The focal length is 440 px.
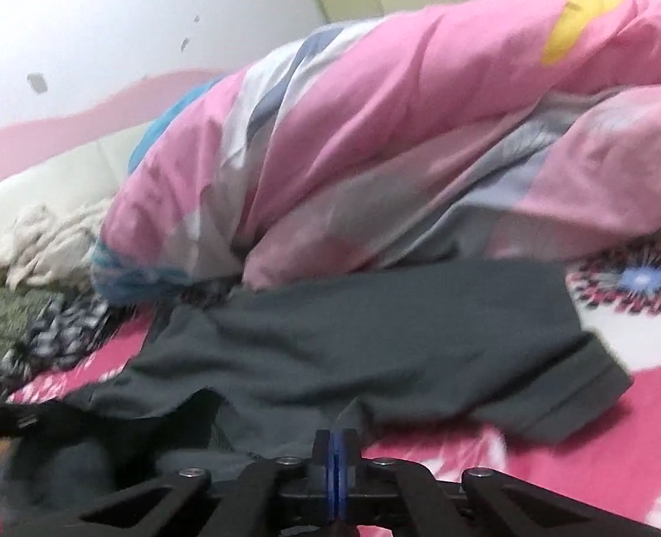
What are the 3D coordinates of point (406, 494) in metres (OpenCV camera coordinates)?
(0.015, 0.044, 0.078)

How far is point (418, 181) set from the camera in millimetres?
434

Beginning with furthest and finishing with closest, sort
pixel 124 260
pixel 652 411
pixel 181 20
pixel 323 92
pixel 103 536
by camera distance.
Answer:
pixel 181 20 → pixel 124 260 → pixel 323 92 → pixel 652 411 → pixel 103 536

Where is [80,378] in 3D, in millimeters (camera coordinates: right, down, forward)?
(-354, 142, 538)

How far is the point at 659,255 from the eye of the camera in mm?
329

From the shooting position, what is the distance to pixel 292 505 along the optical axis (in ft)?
0.275

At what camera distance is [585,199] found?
0.340 metres

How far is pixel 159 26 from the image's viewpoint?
143.2 centimetres

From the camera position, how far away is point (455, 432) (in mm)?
229

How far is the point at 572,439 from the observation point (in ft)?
0.628

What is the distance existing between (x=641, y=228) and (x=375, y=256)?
11.17 inches

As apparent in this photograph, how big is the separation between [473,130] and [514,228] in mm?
104

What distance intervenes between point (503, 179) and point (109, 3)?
1.585 m

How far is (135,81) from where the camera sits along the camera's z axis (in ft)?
4.423

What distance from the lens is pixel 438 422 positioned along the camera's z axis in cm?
24.1

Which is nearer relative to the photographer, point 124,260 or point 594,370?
point 594,370

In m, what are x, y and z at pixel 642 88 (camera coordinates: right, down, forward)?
(0.283, -0.180, 0.309)

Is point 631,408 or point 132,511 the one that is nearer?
point 132,511

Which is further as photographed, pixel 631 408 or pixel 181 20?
pixel 181 20

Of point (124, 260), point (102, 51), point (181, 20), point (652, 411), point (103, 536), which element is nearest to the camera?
point (103, 536)

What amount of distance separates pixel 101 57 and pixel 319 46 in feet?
3.960

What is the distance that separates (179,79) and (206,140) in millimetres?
1232

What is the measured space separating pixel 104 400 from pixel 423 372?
0.290 metres
